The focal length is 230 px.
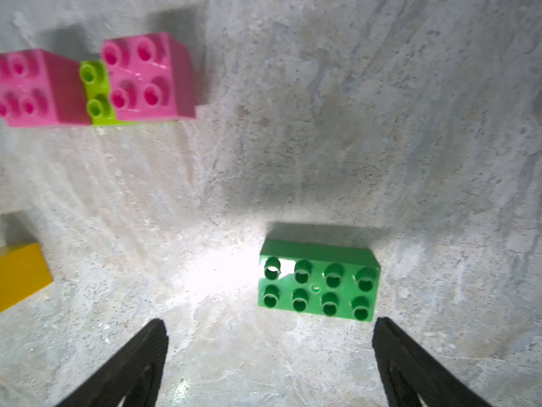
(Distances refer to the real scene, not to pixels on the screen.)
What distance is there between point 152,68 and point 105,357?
211 mm

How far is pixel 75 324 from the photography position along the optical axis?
0.593 feet

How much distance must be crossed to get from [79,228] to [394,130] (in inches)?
8.36

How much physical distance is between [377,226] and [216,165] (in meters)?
0.101

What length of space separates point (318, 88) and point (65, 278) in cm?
22.0

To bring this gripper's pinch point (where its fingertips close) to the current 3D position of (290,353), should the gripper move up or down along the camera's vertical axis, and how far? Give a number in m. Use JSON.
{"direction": "down", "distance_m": 0.049}

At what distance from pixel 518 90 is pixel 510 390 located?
0.171 meters

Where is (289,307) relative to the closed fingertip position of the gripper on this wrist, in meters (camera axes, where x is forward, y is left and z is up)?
(0.035, -0.012, -0.005)

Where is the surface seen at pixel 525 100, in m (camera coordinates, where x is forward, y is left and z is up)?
(0.114, -0.124, 0.047)

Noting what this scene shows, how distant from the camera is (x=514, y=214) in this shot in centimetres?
12.6

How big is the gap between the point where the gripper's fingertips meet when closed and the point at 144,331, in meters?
0.048

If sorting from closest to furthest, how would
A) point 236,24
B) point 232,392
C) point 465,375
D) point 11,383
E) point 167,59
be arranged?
point 167,59 → point 236,24 → point 465,375 → point 232,392 → point 11,383

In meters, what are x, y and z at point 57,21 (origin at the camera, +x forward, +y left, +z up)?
(0.129, 0.125, 0.099)

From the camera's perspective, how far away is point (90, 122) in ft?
0.414

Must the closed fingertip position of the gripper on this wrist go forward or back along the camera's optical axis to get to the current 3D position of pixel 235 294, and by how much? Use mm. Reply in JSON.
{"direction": "forward", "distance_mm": 62}

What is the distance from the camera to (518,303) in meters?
0.137

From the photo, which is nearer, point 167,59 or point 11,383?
point 167,59

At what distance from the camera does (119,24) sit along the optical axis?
0.413 ft

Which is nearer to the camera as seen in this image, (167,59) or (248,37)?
(167,59)

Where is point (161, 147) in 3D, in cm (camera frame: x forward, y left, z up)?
(13.9, 6.8, 3.2)

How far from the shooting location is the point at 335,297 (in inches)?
4.91

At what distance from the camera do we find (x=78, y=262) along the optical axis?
0.167m

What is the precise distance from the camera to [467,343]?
0.146 m

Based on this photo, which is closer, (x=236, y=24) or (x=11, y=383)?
(x=236, y=24)

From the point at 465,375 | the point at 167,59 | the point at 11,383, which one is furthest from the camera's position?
the point at 11,383

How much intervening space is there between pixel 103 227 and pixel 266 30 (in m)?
0.157

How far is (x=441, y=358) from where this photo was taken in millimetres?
150
